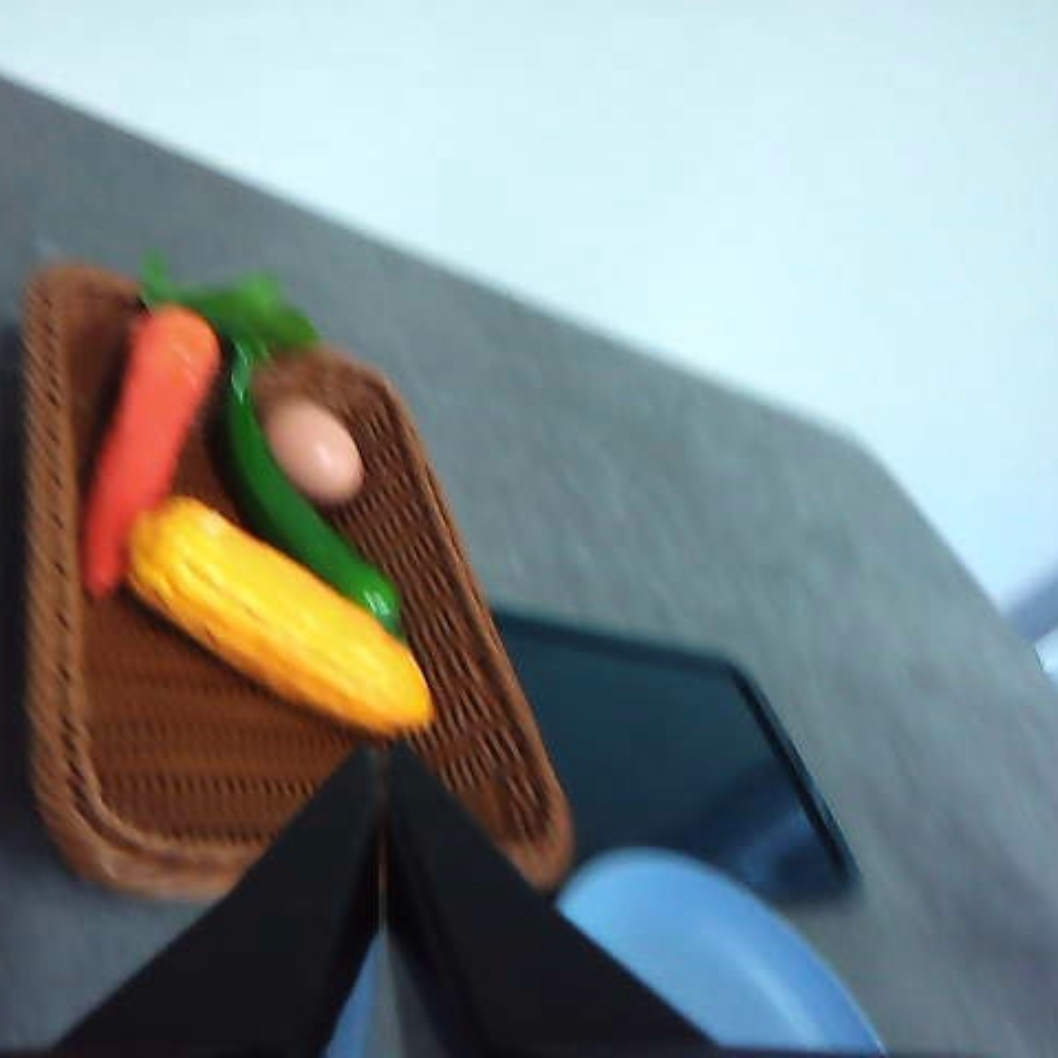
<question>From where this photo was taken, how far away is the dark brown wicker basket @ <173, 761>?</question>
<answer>around 36.0 centimetres</answer>
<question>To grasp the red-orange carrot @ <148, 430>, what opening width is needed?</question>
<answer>around 3.1 centimetres</answer>
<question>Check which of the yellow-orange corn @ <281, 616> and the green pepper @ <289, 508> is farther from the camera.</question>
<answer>the green pepper</answer>
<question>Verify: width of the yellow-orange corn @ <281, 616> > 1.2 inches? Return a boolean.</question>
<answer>true</answer>
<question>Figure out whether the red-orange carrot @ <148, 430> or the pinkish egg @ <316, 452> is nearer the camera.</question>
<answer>the red-orange carrot</answer>
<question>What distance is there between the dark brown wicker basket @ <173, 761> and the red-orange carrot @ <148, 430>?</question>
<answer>around 13.8 centimetres</answer>
